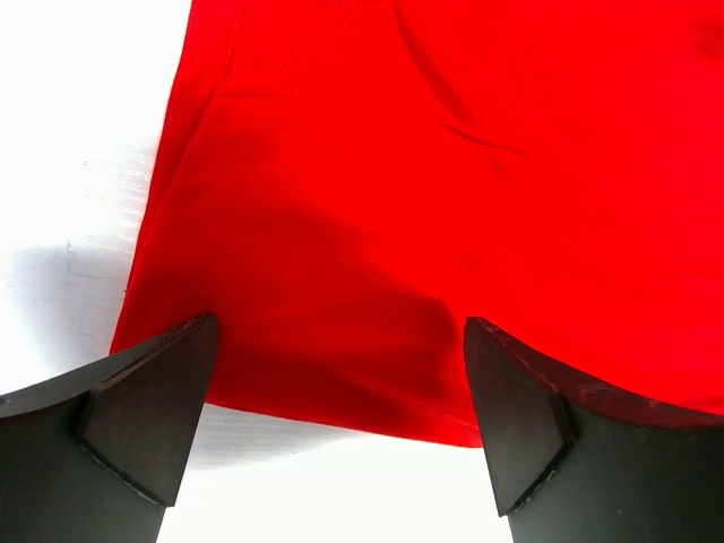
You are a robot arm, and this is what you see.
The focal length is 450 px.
The front-to-back separation from point (x=60, y=49) back to the hem @ (x=339, y=396) is 52 millimeters.
The estimated depth of point (x=699, y=370) from the camera is 203 millimeters.
Depth-wise, point (x=699, y=147) exceeds point (x=167, y=444) by 58 millimeters.
From the lens, point (x=234, y=399) is about 164 millimeters away.
